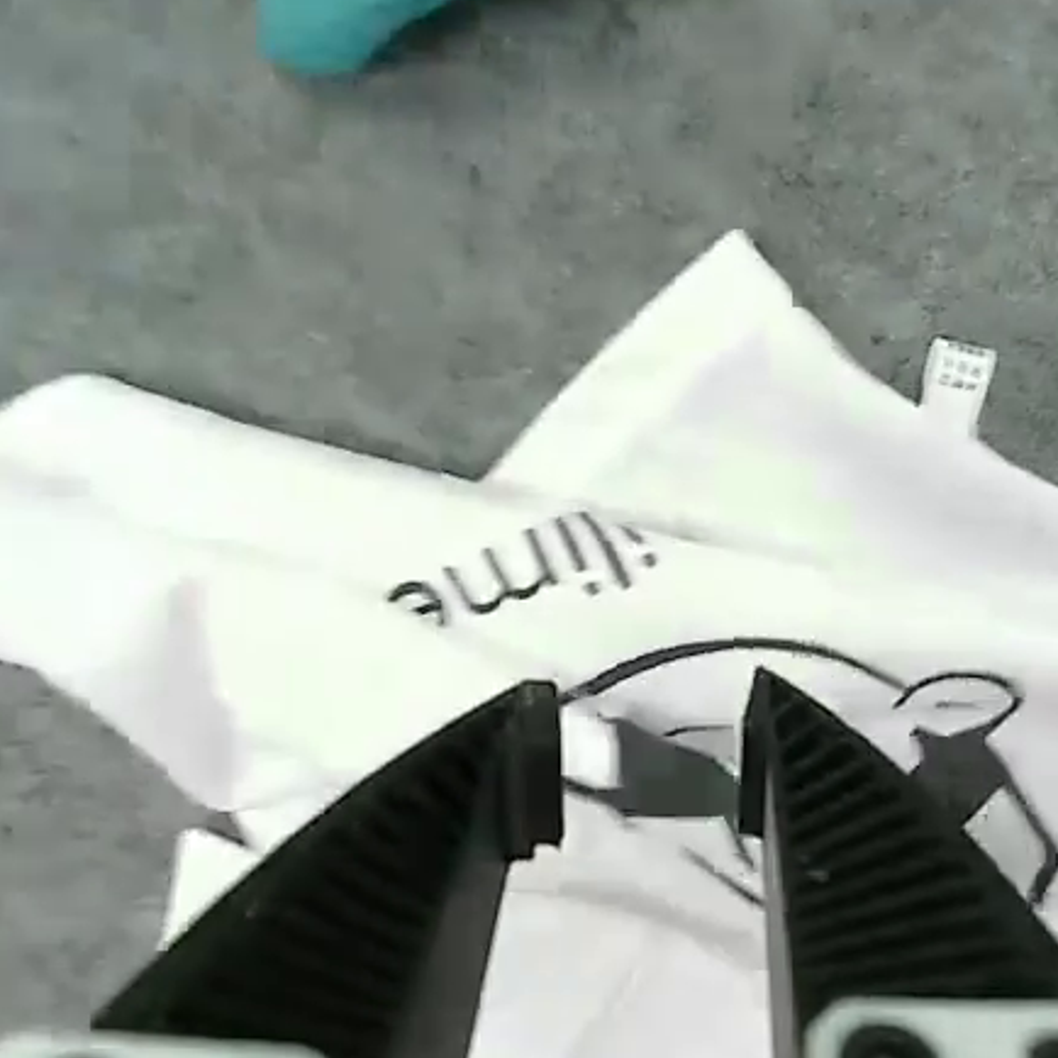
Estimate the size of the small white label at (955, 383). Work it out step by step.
Actual size ≈ 1.5 cm
Opposite edges: (944, 420), (967, 345)
Size in pixels = √((967 - 944)² + (420 - 345)²) = 78 px
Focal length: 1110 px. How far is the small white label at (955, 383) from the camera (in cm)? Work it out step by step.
Depth = focal length × actual size / size in pixels = 1110 × 1.5 / 78 = 21.3 cm
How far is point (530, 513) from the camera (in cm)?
22.7
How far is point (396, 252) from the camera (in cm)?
21.5
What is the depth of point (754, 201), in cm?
21.3
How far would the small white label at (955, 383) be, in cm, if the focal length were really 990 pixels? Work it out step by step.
Depth = focal length × actual size / size in pixels = 990 × 1.5 / 78 = 19.0 cm
